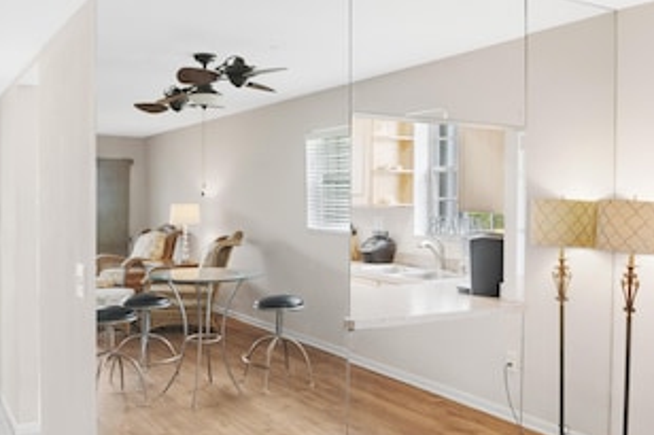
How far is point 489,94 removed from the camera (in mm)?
3469

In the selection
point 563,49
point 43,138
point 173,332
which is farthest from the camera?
point 563,49

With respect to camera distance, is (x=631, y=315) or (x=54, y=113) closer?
(x=54, y=113)

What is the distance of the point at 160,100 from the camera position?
8.03ft

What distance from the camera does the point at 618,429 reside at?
3.87 meters

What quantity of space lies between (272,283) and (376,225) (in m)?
0.59

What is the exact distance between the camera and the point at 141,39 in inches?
93.3

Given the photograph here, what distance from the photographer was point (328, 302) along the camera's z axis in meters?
2.90

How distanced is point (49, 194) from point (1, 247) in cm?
175

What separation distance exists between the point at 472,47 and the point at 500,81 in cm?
23

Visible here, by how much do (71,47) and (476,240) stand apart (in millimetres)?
2205

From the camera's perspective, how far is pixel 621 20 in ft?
12.6

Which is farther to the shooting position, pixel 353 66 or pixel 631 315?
pixel 631 315

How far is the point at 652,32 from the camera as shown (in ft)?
12.1

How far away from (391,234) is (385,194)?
201mm

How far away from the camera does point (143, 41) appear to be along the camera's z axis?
238 cm

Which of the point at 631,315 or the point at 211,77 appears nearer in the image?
the point at 211,77

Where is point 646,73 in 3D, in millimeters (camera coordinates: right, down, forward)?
(1683, -778, 3729)

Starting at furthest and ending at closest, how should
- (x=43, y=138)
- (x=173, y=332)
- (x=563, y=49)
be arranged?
(x=563, y=49) → (x=43, y=138) → (x=173, y=332)

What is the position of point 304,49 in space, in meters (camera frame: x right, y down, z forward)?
(-0.11, -0.72, 2.82)

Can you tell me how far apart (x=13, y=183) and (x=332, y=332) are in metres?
2.37

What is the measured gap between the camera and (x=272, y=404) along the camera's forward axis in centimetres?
279

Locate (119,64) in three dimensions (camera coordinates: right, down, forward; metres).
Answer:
(-0.76, -0.56, 2.31)
